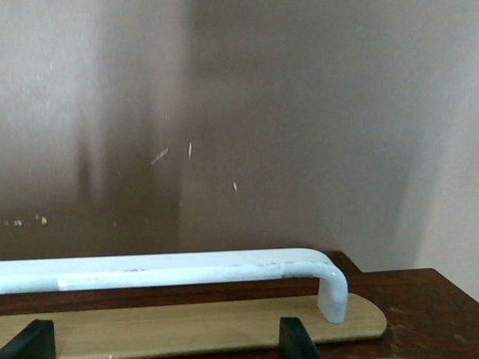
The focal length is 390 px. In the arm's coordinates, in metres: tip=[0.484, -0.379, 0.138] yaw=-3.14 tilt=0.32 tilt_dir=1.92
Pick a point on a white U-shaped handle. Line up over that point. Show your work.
White U-shaped handle: at (133, 275)
Going straight down, the gripper lands at: (155, 191)
Offset right in the image ≈ -0.013 m
Offset up in the image ≈ 0.018 m, ignoring height (the point only appears below the landing spot because of the viewpoint)
Image right, in the arm's axes = (cos(yaw), sin(yaw)) = (cos(-3.14), sin(-3.14)) = (-1.000, -0.002)
Image up, in the arm's axes = (-sin(yaw), cos(yaw)) = (0.002, -1.000)
Move = offset right * image right + offset up * image up = -0.013 * (-1.000, -0.002) + 0.018 * (0.002, -1.000) = (0.013, -0.018) m
Target = tip + move = (0.484, -0.379) + (0.013, -0.018) = (0.497, -0.397) m
Distance to move = sqrt(0.013^2 + (-0.018)^2) = 0.022 m
Lined up before moving (within 0.02 m)? 0.022 >= 0.02, so no
